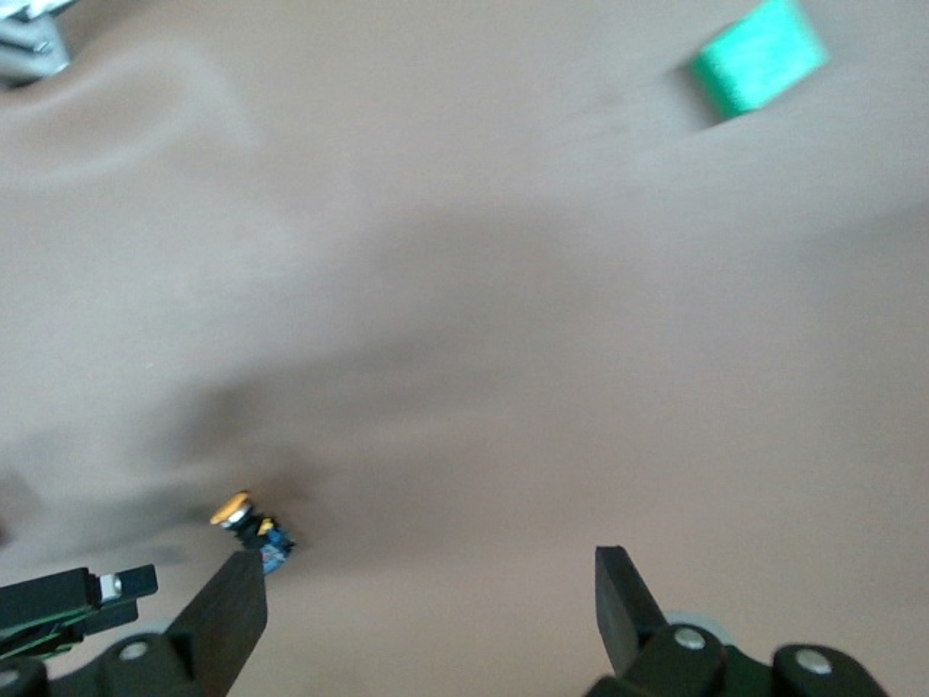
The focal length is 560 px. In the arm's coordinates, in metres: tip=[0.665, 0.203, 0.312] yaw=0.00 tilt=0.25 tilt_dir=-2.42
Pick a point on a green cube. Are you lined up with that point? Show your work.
Green cube: pixel (770, 50)
Going straight down, the gripper lands at: (522, 319)
Offset right in the image: about 0.150 m
Offset up in the image: about 0.183 m
Image right, in the arm's axes = (cos(yaw), sin(yaw)) = (cos(0.00), sin(0.00)) = (1.000, 0.000)
Image up, in the arm's axes = (-sin(yaw), cos(yaw)) = (0.000, 1.000)
Move = offset right * image right + offset up * image up = 0.150 * (1.000, 0.000) + 0.183 * (0.000, 1.000) = (0.150, 0.183) m
New position = tip + move = (0.665, 0.203) + (0.150, 0.183) = (0.815, 0.386) m
Distance to move = sqrt(0.150^2 + 0.183^2) = 0.237 m
Lined up (within 0.02 m)? 0.237 >= 0.02, so no
